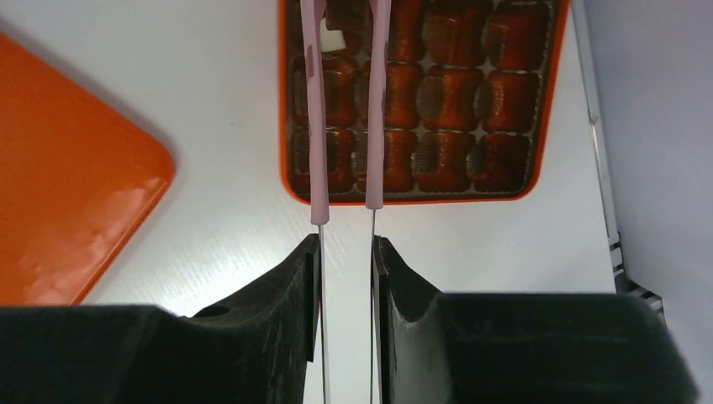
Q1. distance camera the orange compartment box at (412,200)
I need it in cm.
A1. Approximately 25.0 cm.

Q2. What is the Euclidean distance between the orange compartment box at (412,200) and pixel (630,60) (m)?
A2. Approximately 0.240 m.

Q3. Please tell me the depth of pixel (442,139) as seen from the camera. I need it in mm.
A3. Approximately 257 mm.

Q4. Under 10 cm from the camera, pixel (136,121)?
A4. No.

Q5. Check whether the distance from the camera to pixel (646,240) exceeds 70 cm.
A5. No.

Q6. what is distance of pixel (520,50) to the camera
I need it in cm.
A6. Approximately 25.3 cm.

